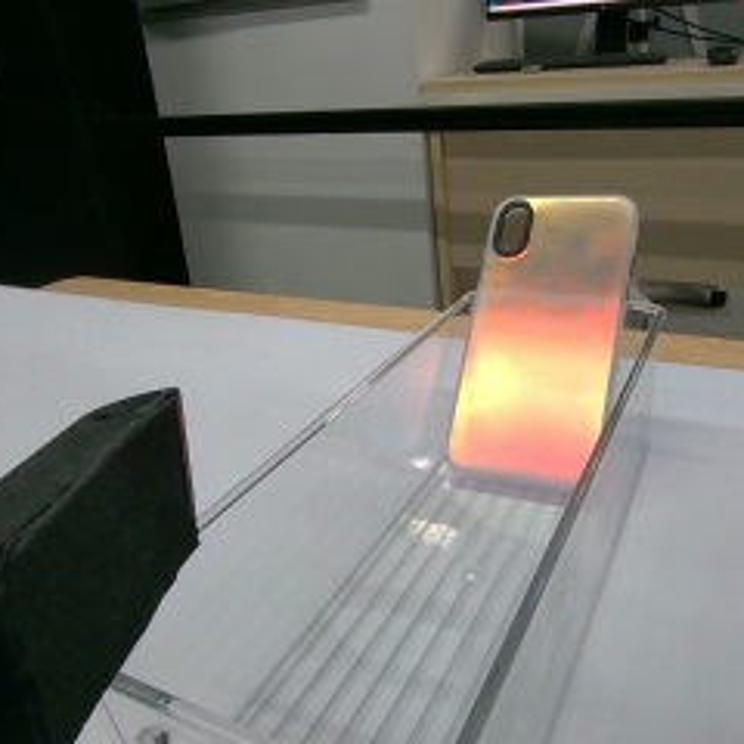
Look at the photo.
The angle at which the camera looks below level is 25 degrees.
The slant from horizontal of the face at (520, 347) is 52 degrees.
